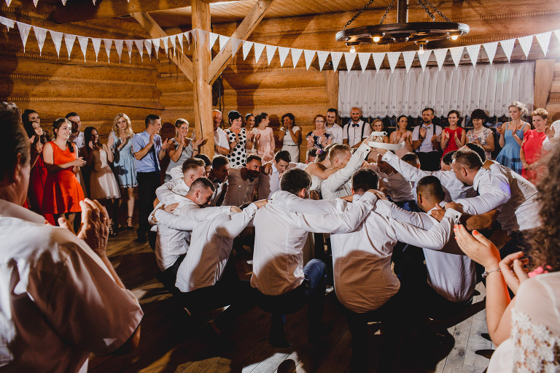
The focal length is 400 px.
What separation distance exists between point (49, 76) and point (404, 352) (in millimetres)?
6800

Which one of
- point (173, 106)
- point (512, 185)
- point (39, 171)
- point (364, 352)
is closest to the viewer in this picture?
point (364, 352)

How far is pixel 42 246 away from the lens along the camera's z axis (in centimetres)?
88

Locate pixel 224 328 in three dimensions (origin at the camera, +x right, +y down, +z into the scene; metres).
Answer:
(-0.40, 1.02, 2.85)

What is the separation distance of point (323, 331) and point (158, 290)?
5.36 feet

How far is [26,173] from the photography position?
1008 mm

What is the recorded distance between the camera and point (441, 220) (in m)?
2.51

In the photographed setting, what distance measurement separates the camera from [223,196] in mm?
4309

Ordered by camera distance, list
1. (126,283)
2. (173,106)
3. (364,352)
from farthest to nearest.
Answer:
(173,106)
(126,283)
(364,352)

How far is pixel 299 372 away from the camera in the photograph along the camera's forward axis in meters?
2.40

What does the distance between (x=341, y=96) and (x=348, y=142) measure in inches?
38.6

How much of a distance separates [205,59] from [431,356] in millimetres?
4745

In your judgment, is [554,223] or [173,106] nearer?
[554,223]

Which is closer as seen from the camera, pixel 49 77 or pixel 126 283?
pixel 126 283

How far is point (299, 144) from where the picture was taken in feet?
24.4

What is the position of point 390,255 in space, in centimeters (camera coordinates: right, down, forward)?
(67, 42, 244)

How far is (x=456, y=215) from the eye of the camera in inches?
96.0

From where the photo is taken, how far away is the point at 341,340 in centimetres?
276

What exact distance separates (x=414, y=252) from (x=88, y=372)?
2448 mm

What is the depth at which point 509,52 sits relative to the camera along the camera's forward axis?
5363 millimetres

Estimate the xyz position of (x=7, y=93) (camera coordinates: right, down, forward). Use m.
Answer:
(-4.21, -1.43, 6.16)

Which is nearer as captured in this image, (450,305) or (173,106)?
(450,305)

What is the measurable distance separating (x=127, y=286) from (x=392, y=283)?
2.50 meters
